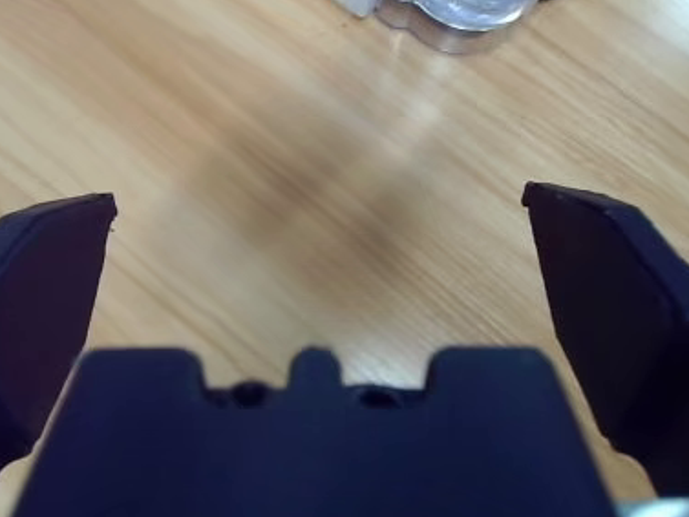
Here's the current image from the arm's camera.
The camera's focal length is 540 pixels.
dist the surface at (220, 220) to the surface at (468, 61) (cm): 15.5
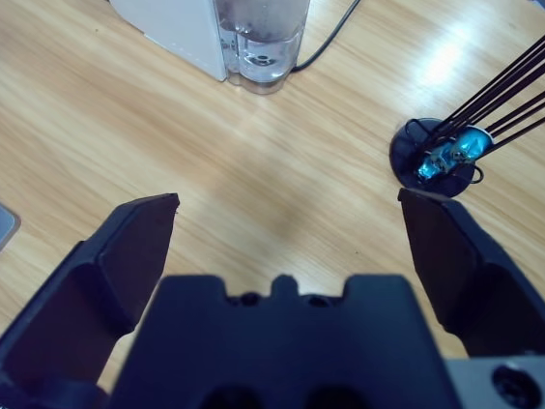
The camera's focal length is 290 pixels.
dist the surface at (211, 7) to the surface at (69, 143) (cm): 23.0
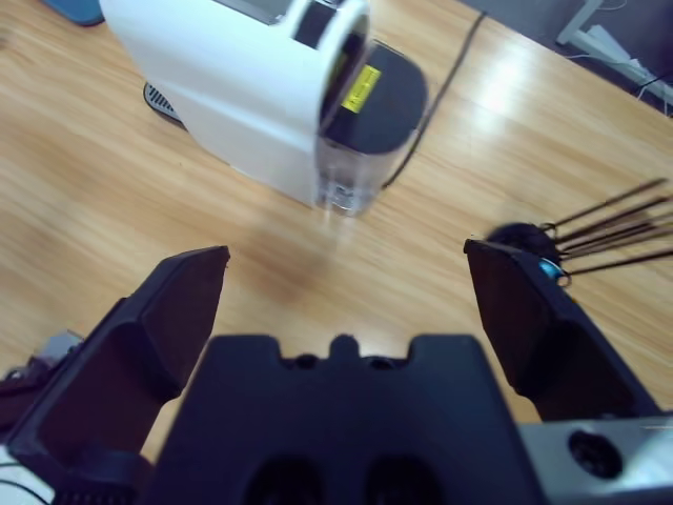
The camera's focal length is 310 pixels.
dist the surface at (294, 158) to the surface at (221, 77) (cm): 8.6
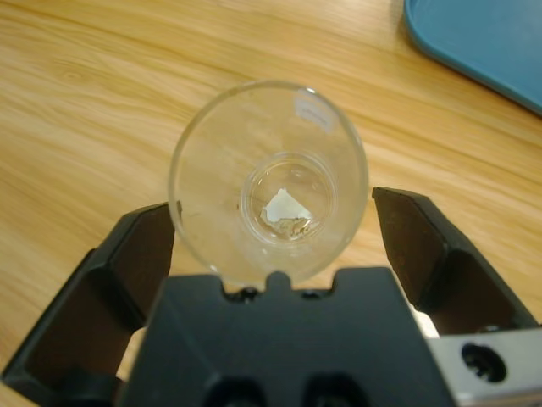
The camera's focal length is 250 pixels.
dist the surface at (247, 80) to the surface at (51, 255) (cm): 21.5
